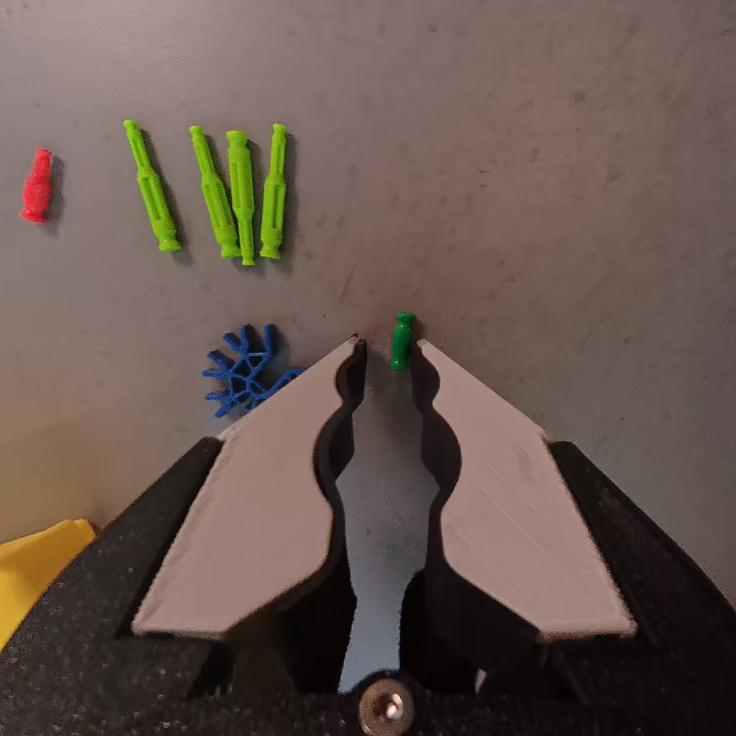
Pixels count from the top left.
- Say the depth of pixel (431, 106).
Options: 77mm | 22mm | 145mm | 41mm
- 145mm
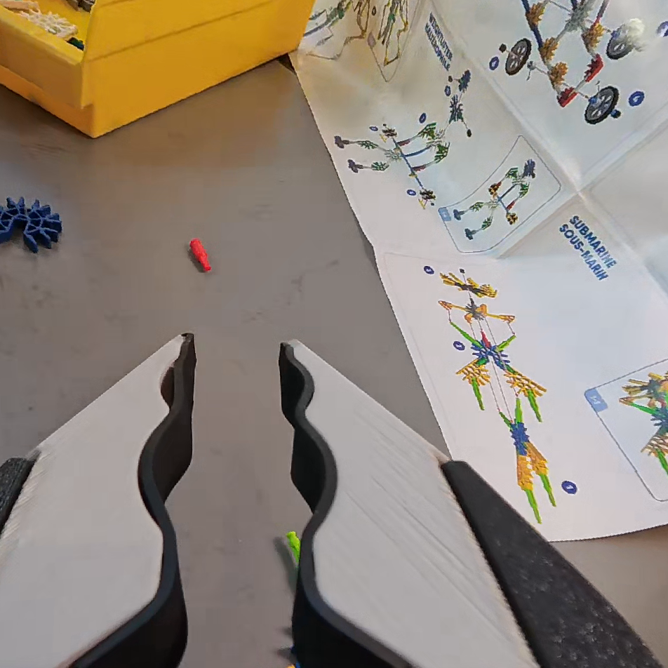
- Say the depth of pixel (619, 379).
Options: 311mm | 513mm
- 311mm
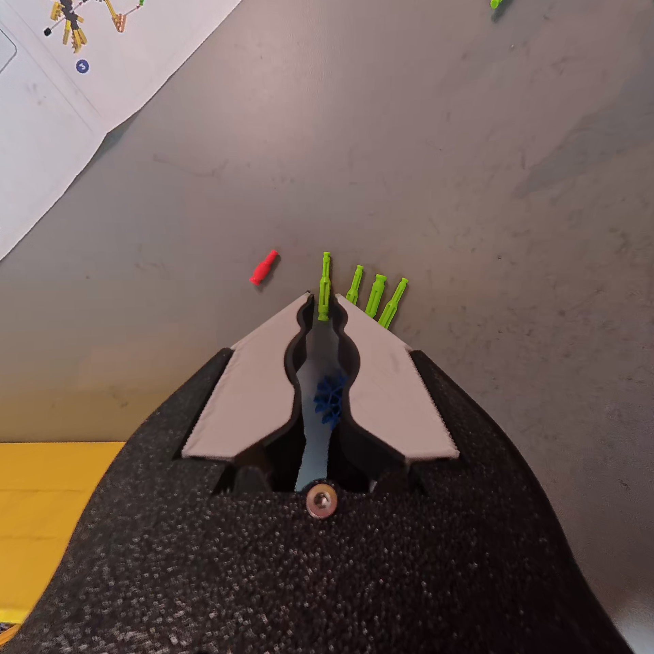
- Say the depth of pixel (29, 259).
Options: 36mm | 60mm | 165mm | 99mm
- 165mm
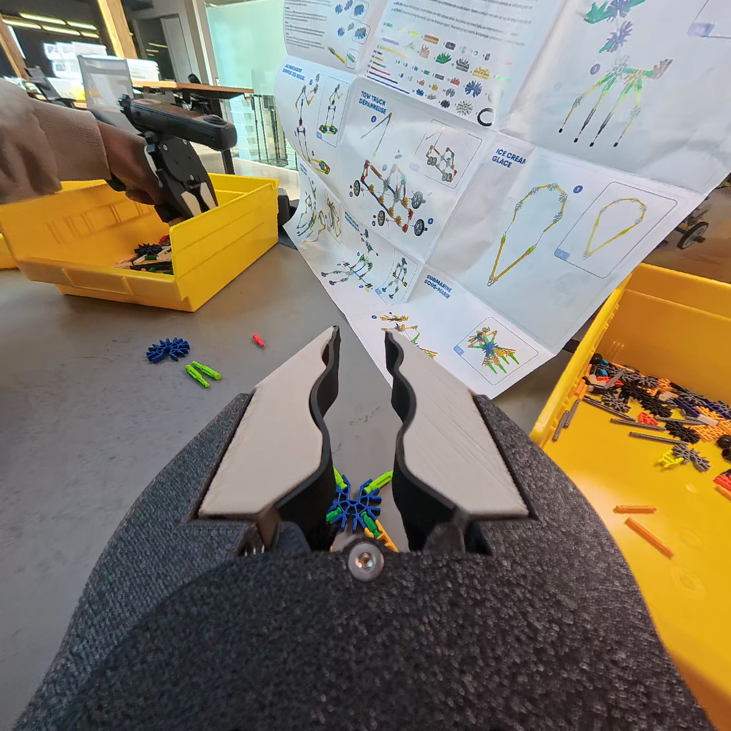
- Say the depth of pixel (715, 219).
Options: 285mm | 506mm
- 285mm
